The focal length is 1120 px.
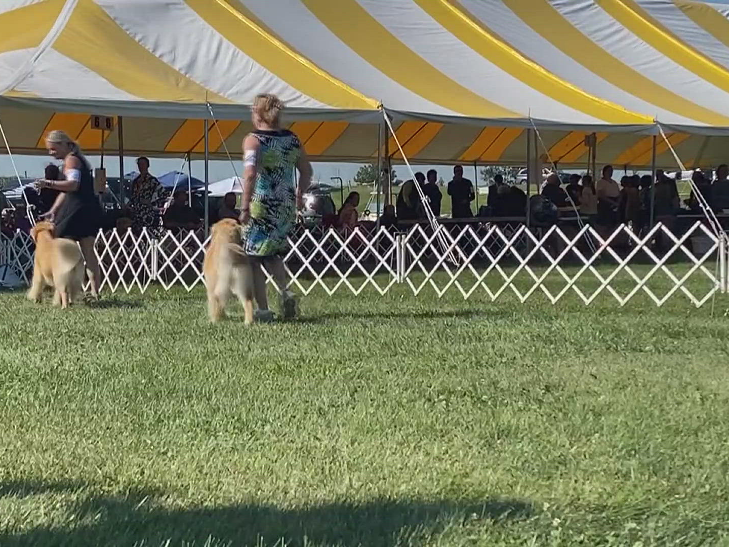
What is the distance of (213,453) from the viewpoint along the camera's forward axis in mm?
3620

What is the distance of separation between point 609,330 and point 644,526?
3.91 meters

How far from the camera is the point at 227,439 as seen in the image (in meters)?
3.81

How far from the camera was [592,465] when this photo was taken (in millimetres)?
3476

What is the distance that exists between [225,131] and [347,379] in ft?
42.3

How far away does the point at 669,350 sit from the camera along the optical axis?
5.93m

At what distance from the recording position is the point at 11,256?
416 inches

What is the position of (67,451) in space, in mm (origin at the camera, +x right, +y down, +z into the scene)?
(-969, 581, 3611)

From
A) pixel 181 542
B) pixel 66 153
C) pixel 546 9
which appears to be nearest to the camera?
pixel 181 542

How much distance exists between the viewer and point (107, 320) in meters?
7.20

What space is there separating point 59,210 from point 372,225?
21.4 ft

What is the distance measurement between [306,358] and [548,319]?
227 cm

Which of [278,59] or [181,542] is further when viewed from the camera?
[278,59]

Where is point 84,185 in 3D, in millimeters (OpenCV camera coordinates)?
(-2106, -662, 8338)

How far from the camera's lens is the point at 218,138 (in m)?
17.7

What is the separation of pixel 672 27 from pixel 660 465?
14.3 m

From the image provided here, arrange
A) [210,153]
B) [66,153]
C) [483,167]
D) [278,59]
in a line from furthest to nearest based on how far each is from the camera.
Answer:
[483,167] > [210,153] > [278,59] > [66,153]

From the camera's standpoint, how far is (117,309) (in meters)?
7.94

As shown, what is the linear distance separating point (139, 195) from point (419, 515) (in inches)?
400

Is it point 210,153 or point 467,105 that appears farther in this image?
point 210,153

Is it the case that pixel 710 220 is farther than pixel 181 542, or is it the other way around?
pixel 710 220

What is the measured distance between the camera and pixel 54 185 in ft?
26.7

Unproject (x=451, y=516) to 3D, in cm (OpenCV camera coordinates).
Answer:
(23, 64, 293)
